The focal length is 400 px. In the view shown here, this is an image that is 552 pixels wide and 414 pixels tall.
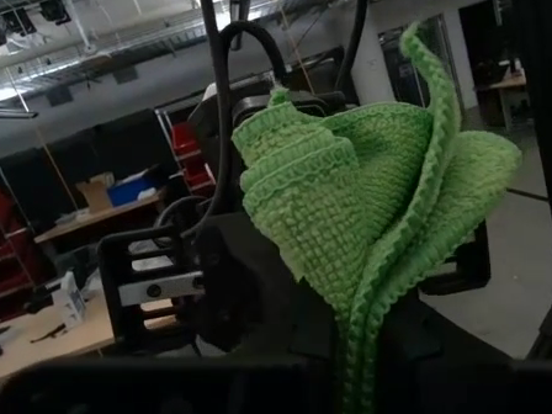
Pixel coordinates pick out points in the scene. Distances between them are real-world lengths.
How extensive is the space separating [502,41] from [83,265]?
587.0cm

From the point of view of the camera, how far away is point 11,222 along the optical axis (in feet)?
14.055

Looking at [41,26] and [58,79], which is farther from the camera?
[58,79]

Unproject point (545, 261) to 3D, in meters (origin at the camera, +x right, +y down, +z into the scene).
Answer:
(1.819, 0.370, 2.518)

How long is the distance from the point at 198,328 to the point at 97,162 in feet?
15.784

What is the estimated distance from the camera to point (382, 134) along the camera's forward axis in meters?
0.097

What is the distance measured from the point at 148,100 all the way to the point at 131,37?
672 millimetres

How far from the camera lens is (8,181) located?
442.4cm

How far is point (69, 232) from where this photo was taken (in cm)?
433.2

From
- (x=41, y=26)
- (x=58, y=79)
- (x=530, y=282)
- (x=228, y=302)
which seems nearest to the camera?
(x=228, y=302)

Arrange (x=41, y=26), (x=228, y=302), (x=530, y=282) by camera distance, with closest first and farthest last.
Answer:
1. (x=228, y=302)
2. (x=530, y=282)
3. (x=41, y=26)

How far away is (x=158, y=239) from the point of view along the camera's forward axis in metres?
0.199

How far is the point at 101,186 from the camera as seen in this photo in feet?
14.970

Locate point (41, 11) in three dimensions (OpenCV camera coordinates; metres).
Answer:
(-2.047, -1.713, 3.702)

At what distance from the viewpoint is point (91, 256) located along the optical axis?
2333mm

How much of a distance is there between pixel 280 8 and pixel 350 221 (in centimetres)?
540.5

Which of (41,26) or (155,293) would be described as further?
(41,26)

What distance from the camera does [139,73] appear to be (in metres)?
4.550

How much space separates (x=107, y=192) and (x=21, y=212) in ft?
2.983

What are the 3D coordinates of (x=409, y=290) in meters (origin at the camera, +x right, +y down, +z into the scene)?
(0.028, 0.017, 0.081)

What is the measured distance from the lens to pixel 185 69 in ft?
15.155

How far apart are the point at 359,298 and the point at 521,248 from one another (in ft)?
10.715
